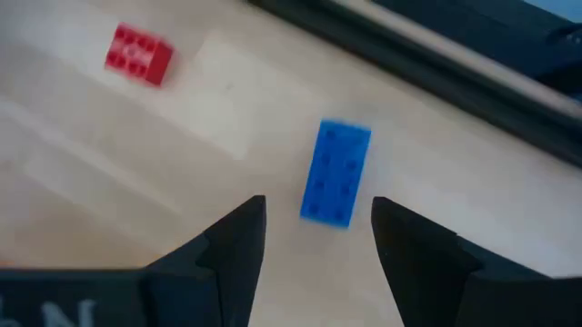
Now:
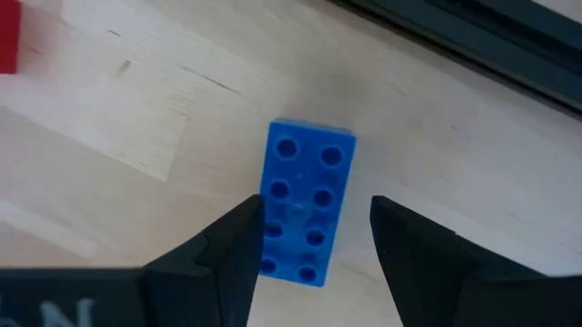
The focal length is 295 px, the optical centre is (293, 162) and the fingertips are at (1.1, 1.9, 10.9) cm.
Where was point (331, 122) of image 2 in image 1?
[357, 122]
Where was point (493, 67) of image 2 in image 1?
[455, 101]
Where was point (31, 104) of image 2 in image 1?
[165, 109]
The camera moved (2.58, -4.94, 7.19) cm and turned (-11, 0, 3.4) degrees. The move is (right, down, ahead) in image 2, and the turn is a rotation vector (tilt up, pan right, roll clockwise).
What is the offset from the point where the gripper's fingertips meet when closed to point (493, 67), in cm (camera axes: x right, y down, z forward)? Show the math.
Match in image 1: (455, 101)
Lens distortion: small
With the camera's turn undone = (455, 101) rotated by (11, 0, -3.4) degrees = (460, 28)
Disparity in y = 28 − 67 = -39 px
Pixels from centre = 28 − 162 = -134 px
Depth = (focal length × move down − pixels from centre × move ahead) / disparity = (295 × (-4.94) − (-134) × 7.19) / (-39) = (-1457.3 − (-963.46)) / (-39) = -493.84 / (-39) = 12.7 cm
Right of the camera ≈ 8.8 cm
Down from the camera ≈ -4.1 cm
From the fingertips = (right, down, depth) − fingertips = (8.8, -4.1, 12.7) − (1.1, 1.9, 10.9) = (7.7, -6.0, 1.8) cm
Would the fingertips close on that exact spot? no
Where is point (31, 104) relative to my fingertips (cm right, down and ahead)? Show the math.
Match in image 1: (165, 109)
Lens distortion: small
With the camera's turn undone = (165, 109) rotated by (11, 0, -3.4) degrees = (153, 56)
Disparity in x = 153 − 31 = 122 px
Pixels from centre = 153 − 293 = -140 px
Depth = (focal length × move right − pixels from centre × move ahead) / disparity = (295 × 2.58 − (-140) × 7.19) / 122 = (761.1 − (-1006.6)) / 122 = 1767.7 / 122 = 14.5 cm
Right of the camera ≈ -13.1 cm
Down from the camera ≈ -2.9 cm
From the fingertips = (right, down, depth) − fingertips = (-13.1, -2.9, 14.5) − (1.1, 1.9, 10.9) = (-14.2, -4.8, 3.6) cm
Would the fingertips close on that exact spot? no
